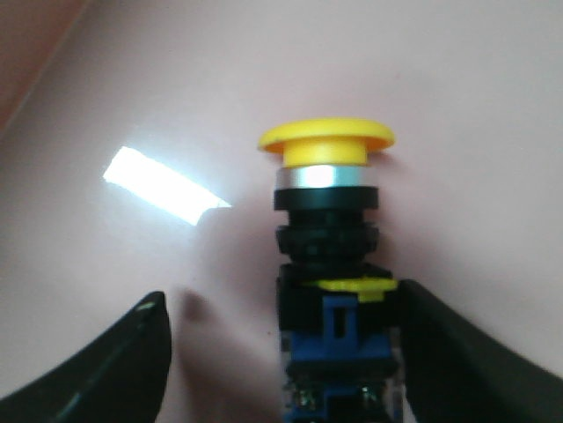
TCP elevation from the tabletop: 3 centimeters
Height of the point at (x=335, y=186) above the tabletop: 4 centimeters
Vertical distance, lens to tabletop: 14 centimeters
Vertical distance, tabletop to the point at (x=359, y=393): 4 centimeters
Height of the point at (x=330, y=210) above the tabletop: 4 centimeters
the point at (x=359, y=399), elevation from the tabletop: 4 centimeters
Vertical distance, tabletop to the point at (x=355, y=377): 4 centimeters
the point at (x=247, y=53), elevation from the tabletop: 0 centimeters
